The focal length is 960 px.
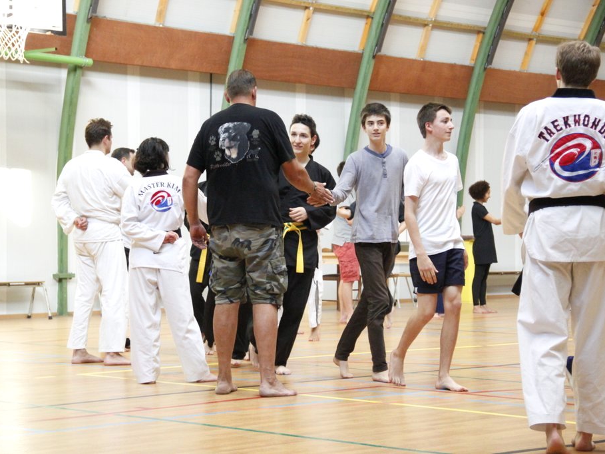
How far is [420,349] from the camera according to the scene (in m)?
8.10

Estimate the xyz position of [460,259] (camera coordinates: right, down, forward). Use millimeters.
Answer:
(896, 186, 5427)

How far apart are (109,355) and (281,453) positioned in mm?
3792

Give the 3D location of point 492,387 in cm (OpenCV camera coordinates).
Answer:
(110, 93, 556)

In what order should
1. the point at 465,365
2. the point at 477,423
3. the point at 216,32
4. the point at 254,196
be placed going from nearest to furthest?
the point at 477,423, the point at 254,196, the point at 465,365, the point at 216,32

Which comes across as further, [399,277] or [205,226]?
[399,277]

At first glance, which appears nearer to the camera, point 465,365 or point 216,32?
point 465,365

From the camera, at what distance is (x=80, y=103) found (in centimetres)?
1336

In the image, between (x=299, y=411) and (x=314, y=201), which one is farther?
(x=314, y=201)

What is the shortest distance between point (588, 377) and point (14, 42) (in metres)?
9.81

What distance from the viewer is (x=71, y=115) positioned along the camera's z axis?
42.9ft

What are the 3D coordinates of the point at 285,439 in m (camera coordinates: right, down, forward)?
(-0.07, 0.85, 3.83)

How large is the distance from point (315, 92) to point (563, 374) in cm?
1251

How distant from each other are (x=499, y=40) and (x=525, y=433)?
14.0 m

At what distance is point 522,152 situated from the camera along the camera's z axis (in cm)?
352

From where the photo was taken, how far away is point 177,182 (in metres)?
6.02

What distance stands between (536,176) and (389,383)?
98.7 inches

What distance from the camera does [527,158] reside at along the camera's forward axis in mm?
3511

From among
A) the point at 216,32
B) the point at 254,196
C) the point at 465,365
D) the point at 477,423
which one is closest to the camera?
the point at 477,423

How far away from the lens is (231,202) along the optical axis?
5.06 meters

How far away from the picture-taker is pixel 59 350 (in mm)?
8200

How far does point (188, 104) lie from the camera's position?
14.3 metres

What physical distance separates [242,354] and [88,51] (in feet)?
24.8
